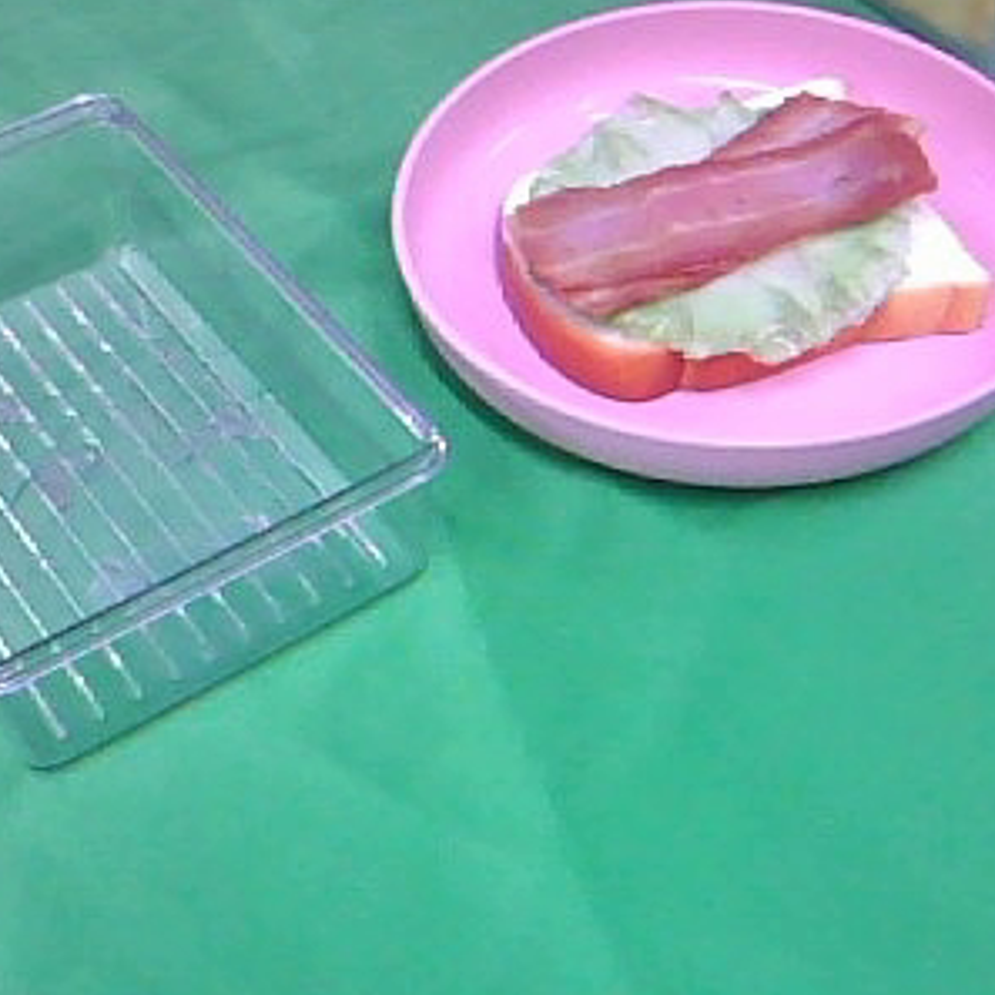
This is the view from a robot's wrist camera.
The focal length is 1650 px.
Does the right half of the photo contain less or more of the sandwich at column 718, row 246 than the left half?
More
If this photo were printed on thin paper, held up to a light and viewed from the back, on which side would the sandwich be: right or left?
Left
